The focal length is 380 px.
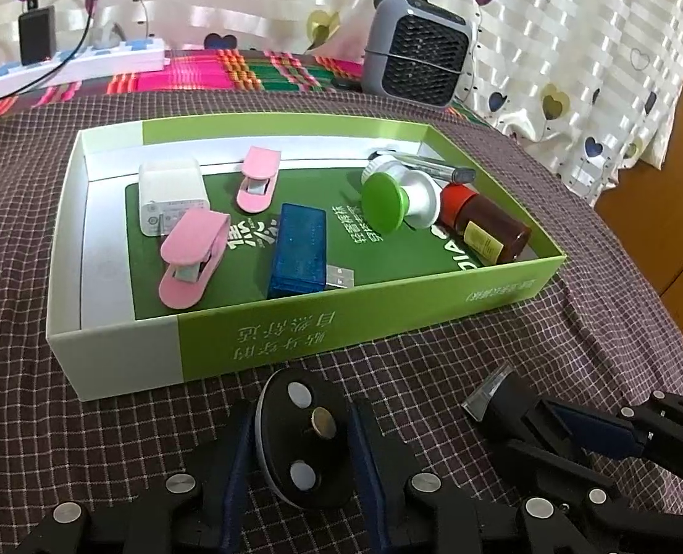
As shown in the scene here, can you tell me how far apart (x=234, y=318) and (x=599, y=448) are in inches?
6.21

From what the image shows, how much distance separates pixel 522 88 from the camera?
2.033ft

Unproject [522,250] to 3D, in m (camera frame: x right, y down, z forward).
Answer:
(0.107, -0.018, 0.207)

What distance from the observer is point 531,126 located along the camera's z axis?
2.253 feet

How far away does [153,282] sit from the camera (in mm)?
142

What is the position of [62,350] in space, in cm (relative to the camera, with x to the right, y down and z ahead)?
(-7.4, 1.8, 8.0)

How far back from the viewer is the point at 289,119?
220mm

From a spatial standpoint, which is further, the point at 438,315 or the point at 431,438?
the point at 438,315

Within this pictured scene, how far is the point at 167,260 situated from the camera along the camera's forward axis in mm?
120

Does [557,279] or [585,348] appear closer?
[585,348]

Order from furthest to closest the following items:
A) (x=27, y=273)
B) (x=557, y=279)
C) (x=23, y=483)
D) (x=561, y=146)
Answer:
(x=561, y=146), (x=557, y=279), (x=27, y=273), (x=23, y=483)

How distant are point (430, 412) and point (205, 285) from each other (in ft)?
0.342

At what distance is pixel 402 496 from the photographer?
0.072m

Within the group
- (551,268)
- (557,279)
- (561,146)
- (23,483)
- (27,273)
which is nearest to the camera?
(23,483)

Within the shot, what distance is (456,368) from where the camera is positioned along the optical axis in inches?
6.28

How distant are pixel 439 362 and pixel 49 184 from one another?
9.17 inches

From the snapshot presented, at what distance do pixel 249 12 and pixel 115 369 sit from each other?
50.0cm

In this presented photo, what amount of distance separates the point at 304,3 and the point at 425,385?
1.673ft

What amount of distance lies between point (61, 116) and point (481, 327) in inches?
12.54

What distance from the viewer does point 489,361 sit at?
0.169 meters

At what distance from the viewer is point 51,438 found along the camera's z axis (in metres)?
0.089

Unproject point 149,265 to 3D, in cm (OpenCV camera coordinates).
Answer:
(-8.2, -0.6, 14.8)

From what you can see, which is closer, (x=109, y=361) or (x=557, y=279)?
(x=109, y=361)
